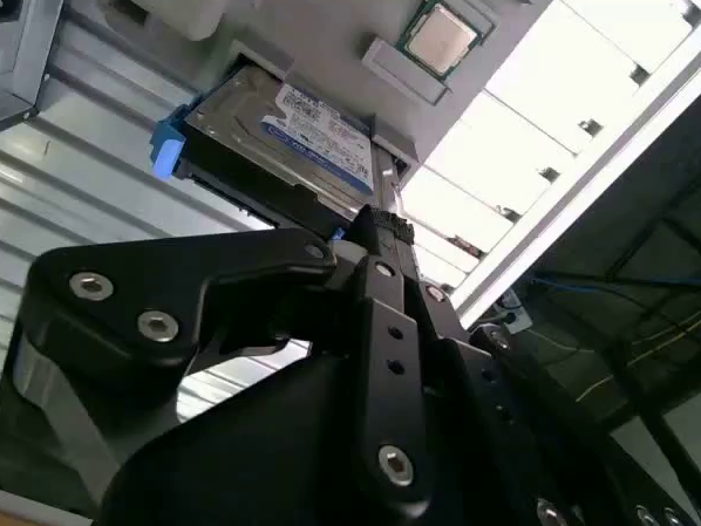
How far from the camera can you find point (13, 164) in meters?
0.34

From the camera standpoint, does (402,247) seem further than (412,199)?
No

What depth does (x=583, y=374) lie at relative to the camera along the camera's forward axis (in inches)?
60.42

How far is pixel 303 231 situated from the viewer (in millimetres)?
116

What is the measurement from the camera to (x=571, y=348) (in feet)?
4.83

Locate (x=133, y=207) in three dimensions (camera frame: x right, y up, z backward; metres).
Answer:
(-0.168, 0.043, -0.357)

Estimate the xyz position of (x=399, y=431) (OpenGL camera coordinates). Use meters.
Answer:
(0.007, -0.025, -0.070)

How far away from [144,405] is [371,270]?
59 millimetres

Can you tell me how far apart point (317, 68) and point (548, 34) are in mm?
145

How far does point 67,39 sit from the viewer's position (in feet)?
0.96

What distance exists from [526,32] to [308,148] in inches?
6.61

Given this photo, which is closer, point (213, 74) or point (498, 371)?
point (498, 371)

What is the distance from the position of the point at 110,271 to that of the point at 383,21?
252 millimetres

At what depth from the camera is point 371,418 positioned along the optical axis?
0.227 feet

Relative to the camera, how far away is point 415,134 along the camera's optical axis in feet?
1.02

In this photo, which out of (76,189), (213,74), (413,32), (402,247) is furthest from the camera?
(76,189)

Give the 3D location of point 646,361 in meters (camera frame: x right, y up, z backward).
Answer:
(0.951, -0.317, -1.484)

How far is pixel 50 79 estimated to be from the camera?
306 mm

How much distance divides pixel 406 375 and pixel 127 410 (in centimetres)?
4.6

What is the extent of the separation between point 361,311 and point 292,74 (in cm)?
22.9

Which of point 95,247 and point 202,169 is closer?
point 95,247

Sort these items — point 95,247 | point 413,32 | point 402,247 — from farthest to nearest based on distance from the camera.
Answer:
point 413,32, point 402,247, point 95,247

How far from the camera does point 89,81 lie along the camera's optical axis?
1.007 feet
